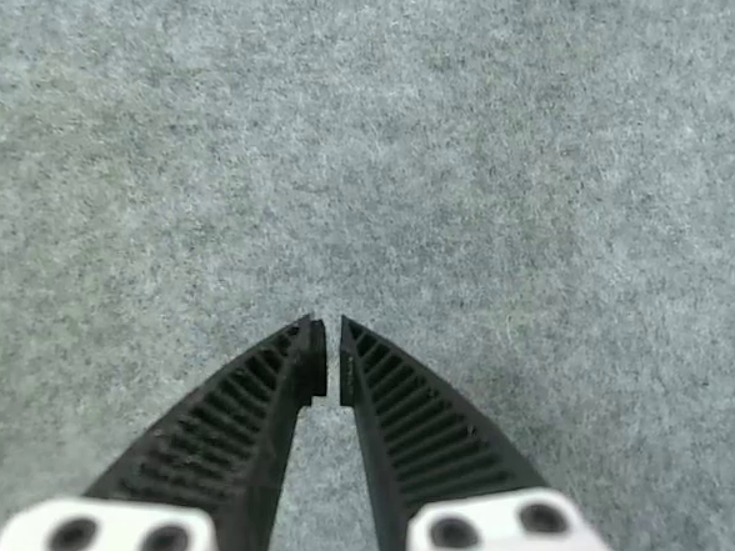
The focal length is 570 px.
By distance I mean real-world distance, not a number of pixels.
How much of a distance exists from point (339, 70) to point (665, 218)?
0.392 feet

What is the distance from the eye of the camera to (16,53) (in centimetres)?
18.5

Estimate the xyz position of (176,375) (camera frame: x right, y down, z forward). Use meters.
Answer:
(-0.057, 0.030, 0.172)

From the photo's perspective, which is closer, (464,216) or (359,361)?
(359,361)

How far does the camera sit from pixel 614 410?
7.03 inches

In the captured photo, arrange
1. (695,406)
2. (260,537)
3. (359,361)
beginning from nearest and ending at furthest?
(260,537) < (359,361) < (695,406)

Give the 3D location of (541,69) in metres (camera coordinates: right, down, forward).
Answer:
(0.060, -0.071, 0.196)

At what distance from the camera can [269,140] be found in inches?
7.34

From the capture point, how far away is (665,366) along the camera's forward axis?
18.1 cm

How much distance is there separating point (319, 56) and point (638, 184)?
11.6cm

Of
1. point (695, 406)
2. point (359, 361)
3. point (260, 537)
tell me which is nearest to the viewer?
point (260, 537)

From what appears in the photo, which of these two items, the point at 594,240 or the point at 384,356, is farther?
the point at 594,240

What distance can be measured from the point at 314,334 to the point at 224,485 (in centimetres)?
4.9

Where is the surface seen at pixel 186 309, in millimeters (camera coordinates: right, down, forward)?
(-56, 10, 176)

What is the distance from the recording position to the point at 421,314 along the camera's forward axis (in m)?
0.180

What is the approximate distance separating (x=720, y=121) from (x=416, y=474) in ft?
0.584

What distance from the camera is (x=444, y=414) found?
0.099 meters

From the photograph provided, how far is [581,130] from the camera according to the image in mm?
193

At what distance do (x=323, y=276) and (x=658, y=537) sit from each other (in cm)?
12.7

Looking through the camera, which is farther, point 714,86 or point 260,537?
point 714,86

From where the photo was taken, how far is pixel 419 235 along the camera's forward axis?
0.604ft

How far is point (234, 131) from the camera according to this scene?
186 millimetres

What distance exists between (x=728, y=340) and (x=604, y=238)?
50mm
